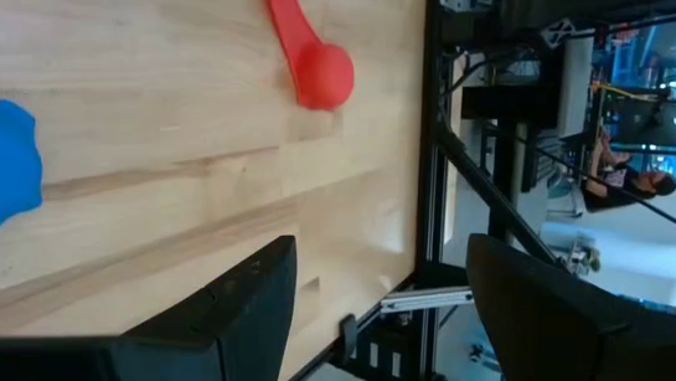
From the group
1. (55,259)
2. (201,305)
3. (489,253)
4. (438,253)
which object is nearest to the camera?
(201,305)

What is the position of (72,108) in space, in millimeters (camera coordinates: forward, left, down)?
(207, 137, -42)

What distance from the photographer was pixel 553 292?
7.1cm

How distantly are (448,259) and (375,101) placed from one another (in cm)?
37.8

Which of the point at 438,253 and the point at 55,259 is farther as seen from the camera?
the point at 438,253

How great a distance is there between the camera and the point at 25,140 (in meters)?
0.181

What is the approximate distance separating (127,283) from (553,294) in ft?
0.799

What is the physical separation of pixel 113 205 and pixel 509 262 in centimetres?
22.1

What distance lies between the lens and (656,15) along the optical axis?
414 mm

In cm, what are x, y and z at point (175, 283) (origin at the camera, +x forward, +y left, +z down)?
(27.3, 11.0, 6.3)

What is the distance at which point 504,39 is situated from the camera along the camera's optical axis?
0.509 metres

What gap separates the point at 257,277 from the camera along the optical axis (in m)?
0.078

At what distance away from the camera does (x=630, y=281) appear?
165.36 inches

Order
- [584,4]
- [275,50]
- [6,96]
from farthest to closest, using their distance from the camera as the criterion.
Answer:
[584,4] → [275,50] → [6,96]

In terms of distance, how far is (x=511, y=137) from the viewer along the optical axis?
0.907 m

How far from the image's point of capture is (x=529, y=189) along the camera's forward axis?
3.036ft

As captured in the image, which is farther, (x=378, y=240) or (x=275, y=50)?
(x=378, y=240)

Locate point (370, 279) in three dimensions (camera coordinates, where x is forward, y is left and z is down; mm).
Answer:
(521, -42, 115)

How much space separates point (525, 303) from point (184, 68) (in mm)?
246

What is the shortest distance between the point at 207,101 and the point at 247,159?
57 mm

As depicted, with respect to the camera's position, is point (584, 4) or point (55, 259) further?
point (584, 4)

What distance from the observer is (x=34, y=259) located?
20.1cm

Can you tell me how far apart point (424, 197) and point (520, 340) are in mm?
547
